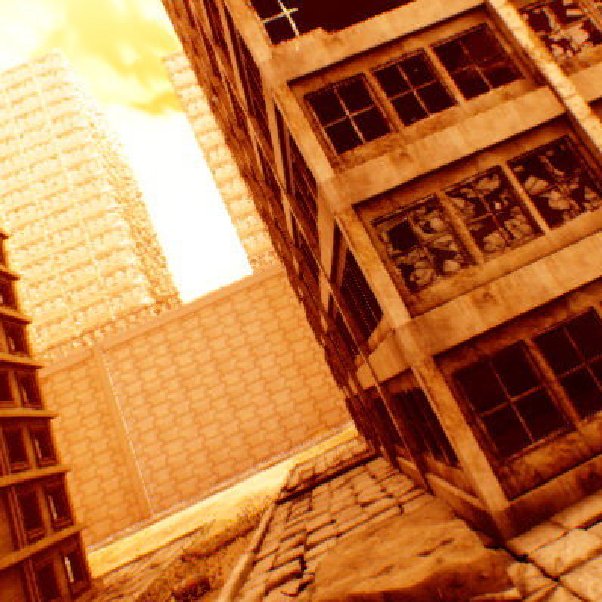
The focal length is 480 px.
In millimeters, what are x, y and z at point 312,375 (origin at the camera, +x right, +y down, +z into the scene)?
(1245, 7733, 52737)

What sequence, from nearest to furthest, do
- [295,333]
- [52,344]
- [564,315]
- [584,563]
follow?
[584,563]
[564,315]
[295,333]
[52,344]

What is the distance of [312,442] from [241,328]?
16077 millimetres

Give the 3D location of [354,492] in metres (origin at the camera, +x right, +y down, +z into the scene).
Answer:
(1.77, 6.19, 16.62)

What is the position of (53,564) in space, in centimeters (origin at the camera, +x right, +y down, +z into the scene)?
(-1150, 1213, 2398)

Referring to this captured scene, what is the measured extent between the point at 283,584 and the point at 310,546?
1.92 metres

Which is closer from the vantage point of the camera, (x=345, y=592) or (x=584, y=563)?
(x=584, y=563)

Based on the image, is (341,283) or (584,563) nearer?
(584,563)

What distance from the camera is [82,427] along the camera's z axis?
5256 centimetres

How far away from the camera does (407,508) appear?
11519 mm

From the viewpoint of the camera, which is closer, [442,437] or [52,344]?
[442,437]

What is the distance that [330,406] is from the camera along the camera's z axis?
2047 inches

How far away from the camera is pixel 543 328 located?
8294 mm

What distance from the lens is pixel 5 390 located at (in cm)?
2579

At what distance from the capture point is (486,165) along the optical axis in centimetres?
898

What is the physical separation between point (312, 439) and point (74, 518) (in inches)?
1010

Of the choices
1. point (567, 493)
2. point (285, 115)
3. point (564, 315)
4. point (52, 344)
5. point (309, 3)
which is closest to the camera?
point (567, 493)

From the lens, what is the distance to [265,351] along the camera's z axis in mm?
53473

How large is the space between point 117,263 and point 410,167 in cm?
6344

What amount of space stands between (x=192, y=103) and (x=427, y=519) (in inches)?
2908

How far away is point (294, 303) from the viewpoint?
54518mm

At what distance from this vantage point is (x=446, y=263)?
61.3 feet

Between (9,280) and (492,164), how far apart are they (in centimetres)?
3021
